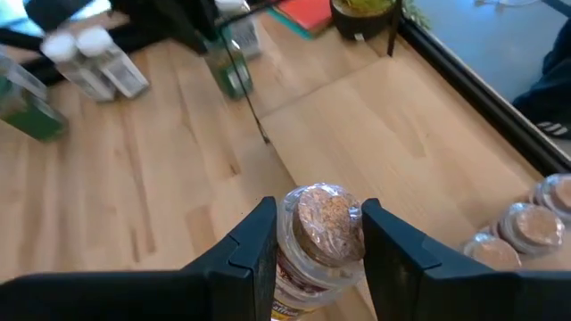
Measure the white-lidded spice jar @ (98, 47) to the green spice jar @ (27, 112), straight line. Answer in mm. 143
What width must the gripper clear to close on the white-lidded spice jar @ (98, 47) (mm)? 43
